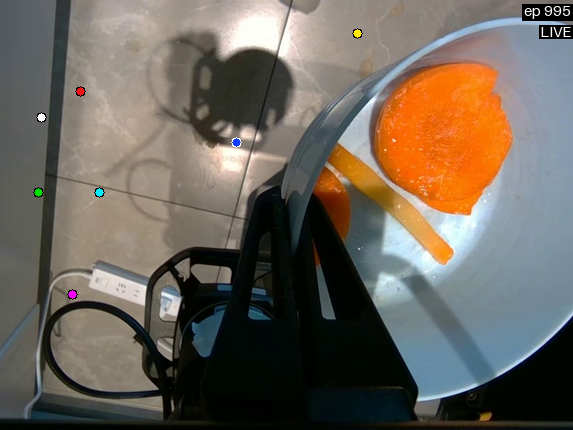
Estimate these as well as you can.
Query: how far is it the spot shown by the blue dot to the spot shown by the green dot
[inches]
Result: 14.6
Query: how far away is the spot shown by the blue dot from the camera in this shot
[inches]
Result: 30.6
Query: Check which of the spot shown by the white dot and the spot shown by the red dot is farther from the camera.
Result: spot shown by the red dot
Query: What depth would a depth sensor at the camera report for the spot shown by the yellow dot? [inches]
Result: 28.7
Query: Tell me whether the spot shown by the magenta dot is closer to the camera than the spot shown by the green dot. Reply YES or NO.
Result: NO
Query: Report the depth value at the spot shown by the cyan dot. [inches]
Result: 30.8
